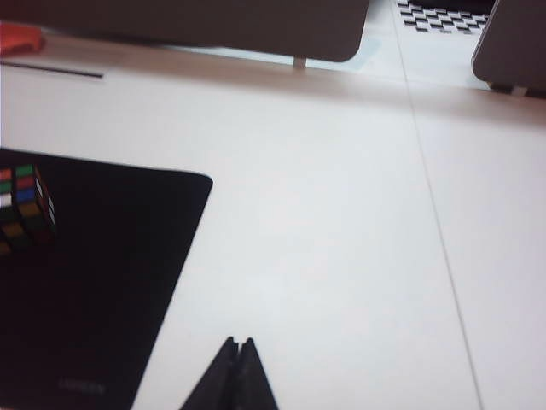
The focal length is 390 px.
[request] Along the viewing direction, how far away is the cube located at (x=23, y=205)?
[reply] The depth at the cube located at (x=23, y=205) is 35.6 cm.
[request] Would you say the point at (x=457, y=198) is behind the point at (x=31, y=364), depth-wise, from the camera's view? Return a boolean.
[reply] true
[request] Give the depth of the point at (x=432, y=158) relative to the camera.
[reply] From the viewpoint of this photo, the point at (x=432, y=158) is 55.6 cm away.
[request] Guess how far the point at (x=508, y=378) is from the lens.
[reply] The camera sees the point at (x=508, y=378) at a depth of 33.1 cm.
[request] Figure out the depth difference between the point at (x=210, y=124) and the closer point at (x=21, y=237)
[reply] Seen from the camera, the point at (x=210, y=124) lies further off than the point at (x=21, y=237) by about 20.0 cm.
